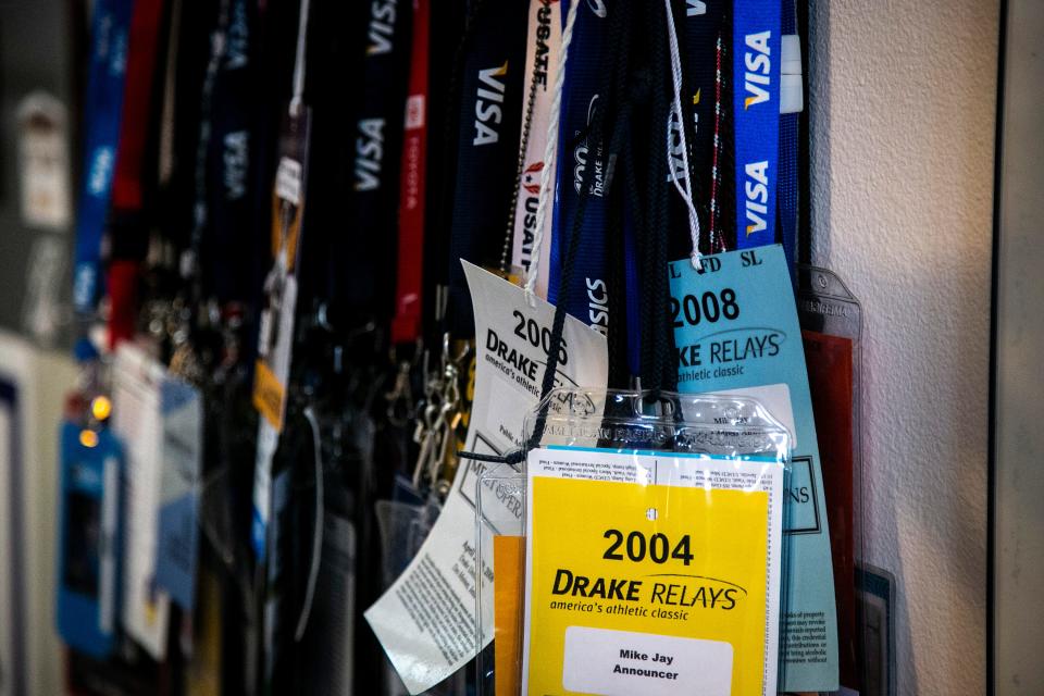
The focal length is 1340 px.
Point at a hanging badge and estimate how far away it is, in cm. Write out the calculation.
Position in the image: (277, 315)
Edges: (258, 557), (303, 107)
Size in the image = sqrt((303 - 258)**2 + (557 - 107)**2) = 452 px
Physical size ~ 22.0 cm
Depth = focal length * physical size / size in the image = 1340 * 22.0 / 452 = 65.2 cm
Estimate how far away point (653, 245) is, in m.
0.515
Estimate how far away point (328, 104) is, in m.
0.653
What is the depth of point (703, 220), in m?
0.528
